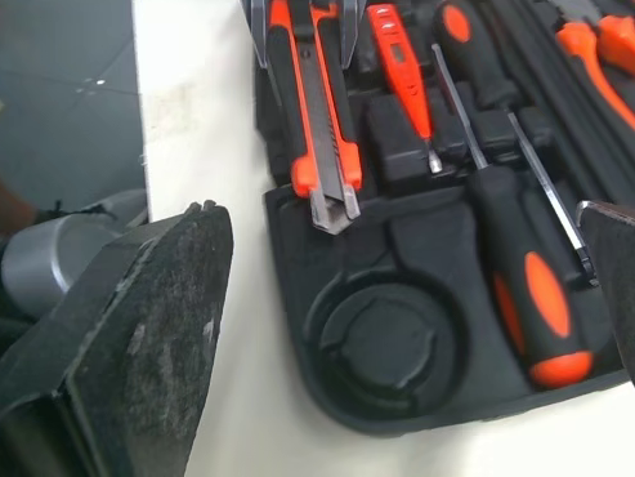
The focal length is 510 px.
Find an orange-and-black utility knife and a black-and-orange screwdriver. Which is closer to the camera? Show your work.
Orange-and-black utility knife: pixel (302, 38), depth ≈ 25.2 cm
Black-and-orange screwdriver: pixel (531, 295), depth ≈ 18.6 cm
Compare the depths: 18.6 < 25.2
Closer to the camera: black-and-orange screwdriver
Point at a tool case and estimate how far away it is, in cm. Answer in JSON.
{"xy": [405, 348], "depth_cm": 18.5}
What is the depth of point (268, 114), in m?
0.25
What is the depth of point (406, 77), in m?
0.26
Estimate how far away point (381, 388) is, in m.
0.18
